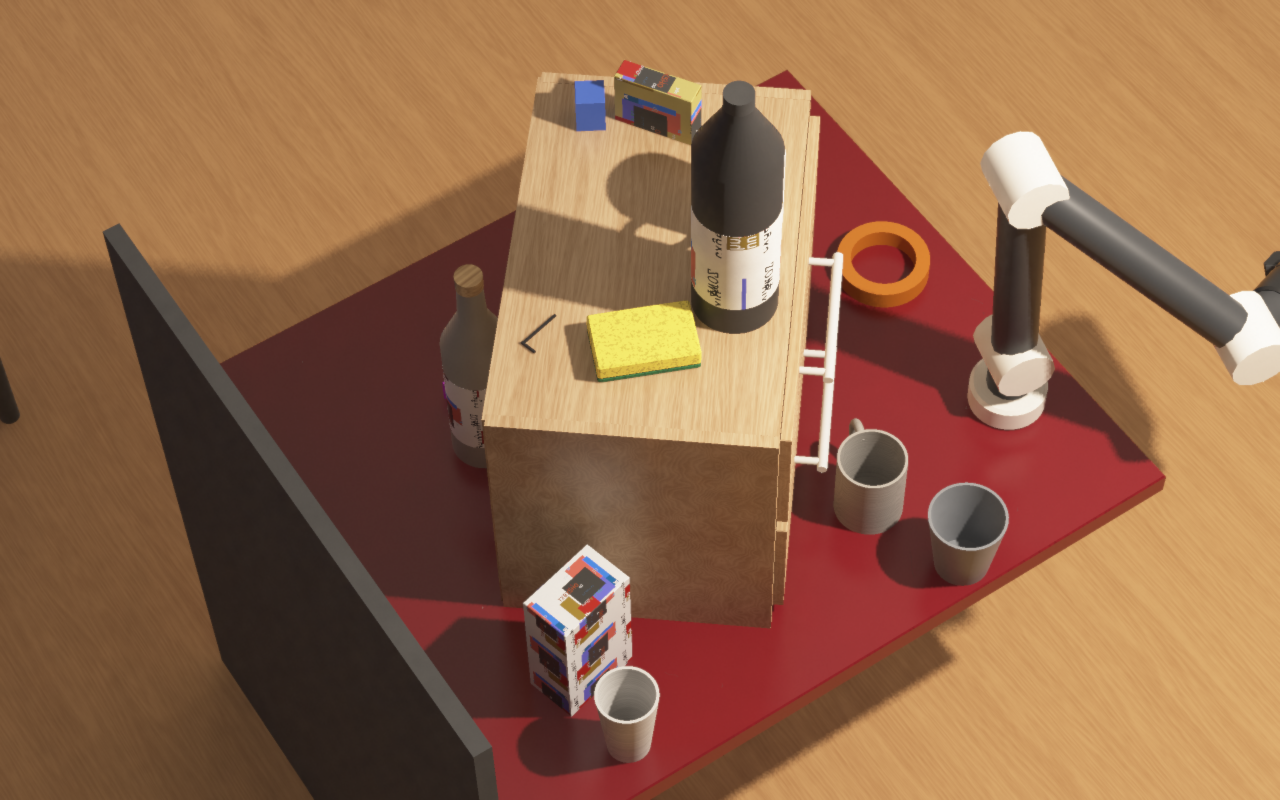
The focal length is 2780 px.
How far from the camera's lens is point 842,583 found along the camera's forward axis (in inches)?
117.99

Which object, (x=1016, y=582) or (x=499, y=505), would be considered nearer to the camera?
(x=499, y=505)

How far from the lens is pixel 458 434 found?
10.016 feet

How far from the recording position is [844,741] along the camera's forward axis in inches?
140.78

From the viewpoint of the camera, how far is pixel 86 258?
404.7 centimetres

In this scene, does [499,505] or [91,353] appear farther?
[91,353]

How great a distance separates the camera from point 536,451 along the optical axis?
107.59 inches

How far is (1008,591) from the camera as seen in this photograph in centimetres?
370.1

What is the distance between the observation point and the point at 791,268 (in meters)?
2.810

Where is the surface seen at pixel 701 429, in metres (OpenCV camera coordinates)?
(0.060, 0.029, 2.699)

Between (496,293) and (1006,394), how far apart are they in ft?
1.991

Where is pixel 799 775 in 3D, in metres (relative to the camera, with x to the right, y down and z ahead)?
(0.203, 0.479, 3.549)

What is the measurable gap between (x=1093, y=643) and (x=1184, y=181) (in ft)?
2.650

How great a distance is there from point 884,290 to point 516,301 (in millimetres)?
570

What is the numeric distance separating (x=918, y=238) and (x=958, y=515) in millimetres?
396

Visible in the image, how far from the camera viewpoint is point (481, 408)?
2994mm

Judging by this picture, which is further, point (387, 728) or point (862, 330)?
point (862, 330)

